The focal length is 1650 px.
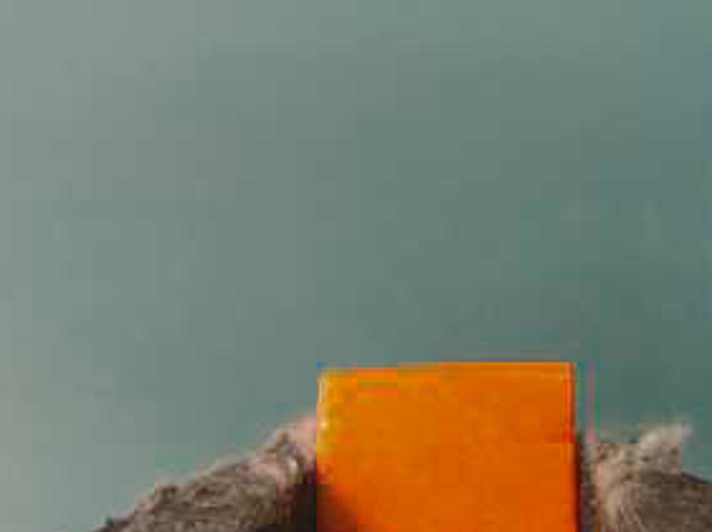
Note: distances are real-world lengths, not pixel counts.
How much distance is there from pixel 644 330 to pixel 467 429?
16.0 centimetres

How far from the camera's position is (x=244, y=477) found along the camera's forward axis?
0.462 feet

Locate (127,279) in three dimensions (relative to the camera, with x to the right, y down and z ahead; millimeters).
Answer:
(-42, 3, 309)

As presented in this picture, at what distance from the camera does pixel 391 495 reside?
0.142 meters

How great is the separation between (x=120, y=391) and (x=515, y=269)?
0.247 ft

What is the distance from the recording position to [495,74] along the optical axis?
1.054 ft

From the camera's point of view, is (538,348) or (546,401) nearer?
(546,401)

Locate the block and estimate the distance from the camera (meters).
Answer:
(447, 482), 0.141 meters

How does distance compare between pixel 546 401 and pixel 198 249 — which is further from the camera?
pixel 198 249

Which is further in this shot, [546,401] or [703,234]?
[703,234]

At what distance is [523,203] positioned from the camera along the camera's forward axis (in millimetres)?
310

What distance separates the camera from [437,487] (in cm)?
14.1

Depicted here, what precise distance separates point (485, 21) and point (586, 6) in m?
0.020

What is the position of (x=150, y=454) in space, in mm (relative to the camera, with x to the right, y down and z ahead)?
(-37, 34, 295)

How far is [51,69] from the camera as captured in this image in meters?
0.327

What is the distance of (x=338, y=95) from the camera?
1.055 feet

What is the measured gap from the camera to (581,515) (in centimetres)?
14.1

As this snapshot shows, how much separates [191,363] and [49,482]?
3.3 centimetres
